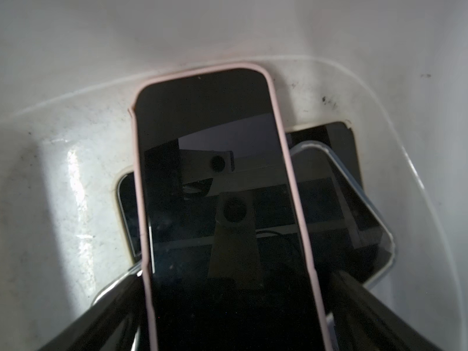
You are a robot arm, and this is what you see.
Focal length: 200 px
Prompt: Is the pink-cased phone at column 147, row 275 leftwards compared to the claw? Answer yes or no.
Response: yes

Prompt: What is the up/down distance the TCP must travel in the tool frame to align with the pink-cased phone at column 147, row 275? Report lengths in centimeters.
Response: up 0.5 cm

